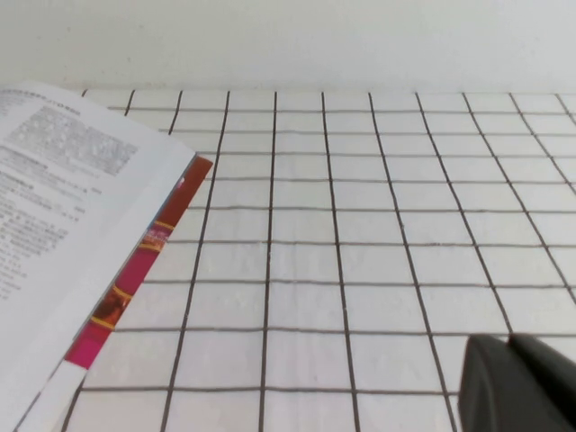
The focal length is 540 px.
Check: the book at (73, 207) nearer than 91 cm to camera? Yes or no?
Yes
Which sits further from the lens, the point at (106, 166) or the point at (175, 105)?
point at (175, 105)
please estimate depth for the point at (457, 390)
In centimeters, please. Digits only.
29
